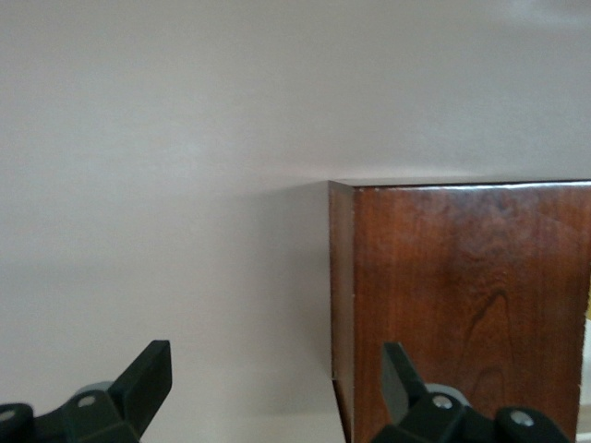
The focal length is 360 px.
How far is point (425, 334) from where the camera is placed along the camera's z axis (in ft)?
1.263

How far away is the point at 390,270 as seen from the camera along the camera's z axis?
14.67 inches

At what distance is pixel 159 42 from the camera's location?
52.9 cm

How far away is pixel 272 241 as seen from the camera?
578 millimetres

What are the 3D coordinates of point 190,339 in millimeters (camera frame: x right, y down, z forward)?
(-181, 191, 599)

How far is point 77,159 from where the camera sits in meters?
0.550

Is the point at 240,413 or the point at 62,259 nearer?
the point at 62,259

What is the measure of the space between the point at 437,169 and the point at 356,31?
0.244 metres

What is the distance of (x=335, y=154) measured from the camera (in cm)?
56.1

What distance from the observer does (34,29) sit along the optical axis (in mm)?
521

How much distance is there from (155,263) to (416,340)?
412 millimetres

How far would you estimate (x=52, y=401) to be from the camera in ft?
1.991

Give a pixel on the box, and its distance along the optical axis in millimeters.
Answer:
(461,295), 379 millimeters

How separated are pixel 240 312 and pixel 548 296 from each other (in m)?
0.428

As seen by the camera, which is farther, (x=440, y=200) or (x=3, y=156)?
(x=3, y=156)

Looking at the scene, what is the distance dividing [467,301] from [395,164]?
25.8 cm

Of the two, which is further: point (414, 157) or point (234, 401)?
point (234, 401)

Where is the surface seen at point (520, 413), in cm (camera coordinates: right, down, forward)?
(6.0, 5.1, 9.6)
